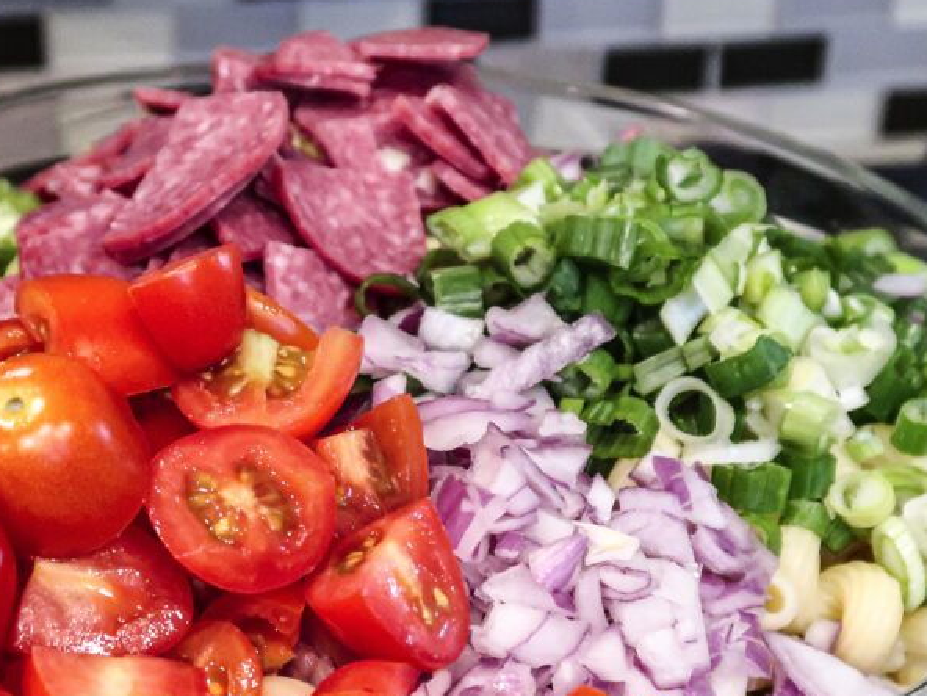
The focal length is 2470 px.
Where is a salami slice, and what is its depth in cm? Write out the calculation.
Pixel: (199, 168)
Opposite edges: (115, 254), (274, 93)
Size in pixels = sqrt((274 - 115)**2 + (254 - 93)**2) = 226 px
Real size ~ 4.5 cm
Depth = focal length * real size / size in pixels = 2470 * 4.5 / 226 = 49.2 cm
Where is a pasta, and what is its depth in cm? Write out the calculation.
Pixel: (863, 613)
Opposite edges: (851, 561), (877, 673)
Size in pixels = sqrt((877 - 851)**2 + (673 - 561)**2) = 115 px
Real size ~ 2.0 cm
Depth = focal length * real size / size in pixels = 2470 * 2.0 / 115 = 43.0 cm
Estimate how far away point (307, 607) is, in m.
0.419
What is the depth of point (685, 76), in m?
0.659
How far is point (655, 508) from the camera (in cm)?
43.5
